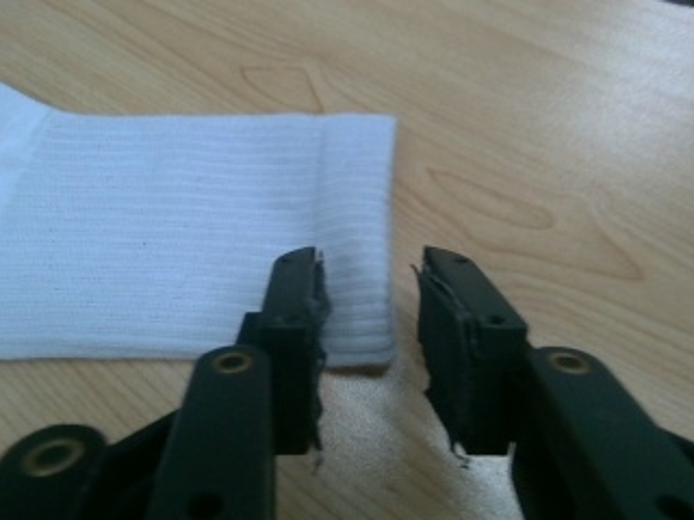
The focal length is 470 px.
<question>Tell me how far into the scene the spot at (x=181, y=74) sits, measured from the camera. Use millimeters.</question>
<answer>About 149 millimeters.</answer>
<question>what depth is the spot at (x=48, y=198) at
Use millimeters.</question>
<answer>That's 123 millimeters.</answer>
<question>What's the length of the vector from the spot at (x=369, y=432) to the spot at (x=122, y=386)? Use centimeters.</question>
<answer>Somewhere around 5.9 centimeters.</answer>
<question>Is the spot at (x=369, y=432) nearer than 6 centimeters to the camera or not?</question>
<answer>no</answer>
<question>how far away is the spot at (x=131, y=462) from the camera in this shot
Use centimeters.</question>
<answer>6.0 centimeters or so.</answer>
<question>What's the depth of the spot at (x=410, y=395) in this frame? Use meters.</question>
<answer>I'd say 0.111 meters.</answer>
